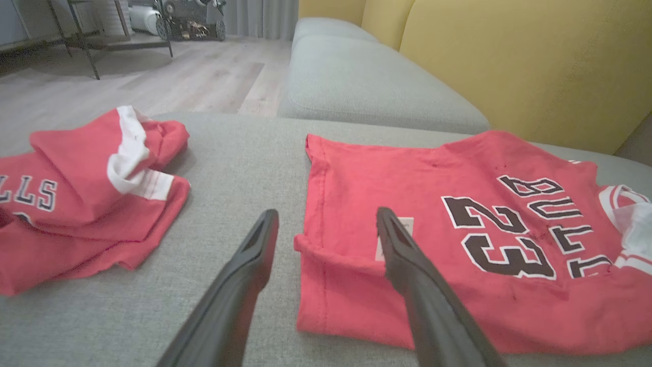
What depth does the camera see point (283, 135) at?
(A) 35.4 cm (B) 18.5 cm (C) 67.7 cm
(A)

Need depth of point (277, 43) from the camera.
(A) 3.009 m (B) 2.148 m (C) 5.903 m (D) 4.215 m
(A)

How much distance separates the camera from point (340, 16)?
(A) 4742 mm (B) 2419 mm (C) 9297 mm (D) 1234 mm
(B)

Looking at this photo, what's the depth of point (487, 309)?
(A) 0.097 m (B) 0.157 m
(B)

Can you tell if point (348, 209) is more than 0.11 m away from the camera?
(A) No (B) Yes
(B)

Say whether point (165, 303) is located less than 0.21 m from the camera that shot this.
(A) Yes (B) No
(A)

